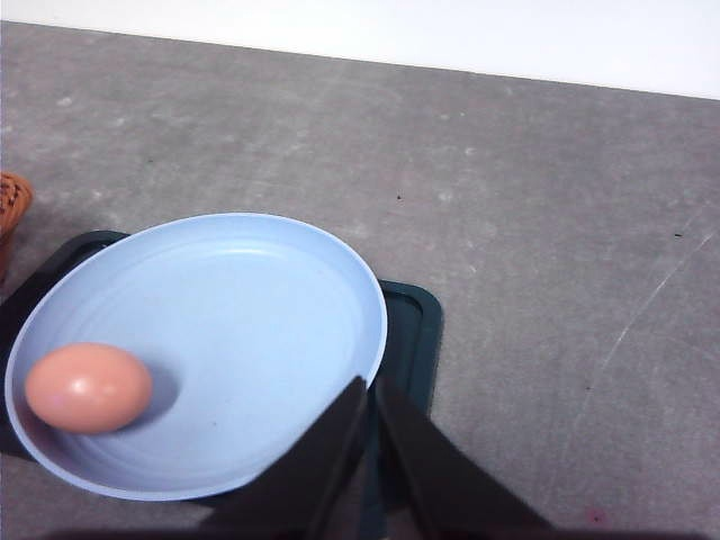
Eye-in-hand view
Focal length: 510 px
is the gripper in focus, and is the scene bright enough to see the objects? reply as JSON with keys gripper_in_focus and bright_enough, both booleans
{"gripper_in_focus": false, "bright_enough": true}
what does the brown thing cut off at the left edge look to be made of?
woven wicker or similar
Tell me the distance from the viewpoint to the spot at 572,370. Answer in m. A rough figure will do. Just the number.
0.31
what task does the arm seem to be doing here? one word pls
pick-and-place
